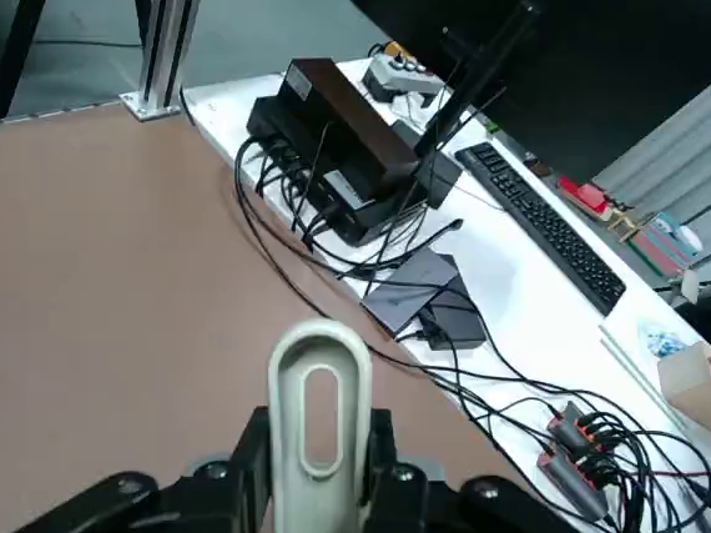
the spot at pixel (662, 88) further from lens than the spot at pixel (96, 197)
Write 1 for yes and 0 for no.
1
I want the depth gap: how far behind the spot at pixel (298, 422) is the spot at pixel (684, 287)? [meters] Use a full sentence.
The camera's distance to the spot at pixel (684, 287) is greater than its distance to the spot at pixel (298, 422) by 1.423m.
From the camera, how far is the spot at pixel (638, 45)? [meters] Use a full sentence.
The spot at pixel (638, 45) lies at roughly 0.687m from the camera.
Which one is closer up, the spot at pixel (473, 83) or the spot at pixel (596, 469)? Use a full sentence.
Out of the spot at pixel (473, 83) and the spot at pixel (596, 469), closest to the camera is the spot at pixel (596, 469).
